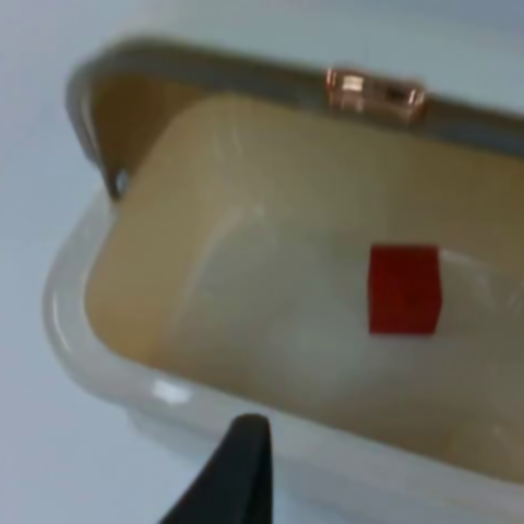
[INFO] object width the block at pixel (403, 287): 5.0 cm
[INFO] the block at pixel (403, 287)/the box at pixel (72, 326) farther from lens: the block
